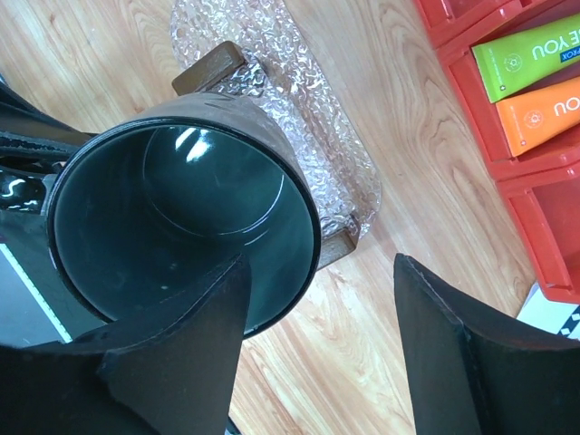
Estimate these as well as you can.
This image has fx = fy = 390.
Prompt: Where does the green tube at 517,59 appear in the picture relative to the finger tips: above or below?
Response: above

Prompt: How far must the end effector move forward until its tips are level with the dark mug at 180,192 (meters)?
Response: 0.046 m

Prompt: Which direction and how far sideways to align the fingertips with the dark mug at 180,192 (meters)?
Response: 0.062 m left

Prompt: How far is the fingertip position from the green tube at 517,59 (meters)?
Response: 0.257 m

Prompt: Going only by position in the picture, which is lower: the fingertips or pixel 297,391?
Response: pixel 297,391

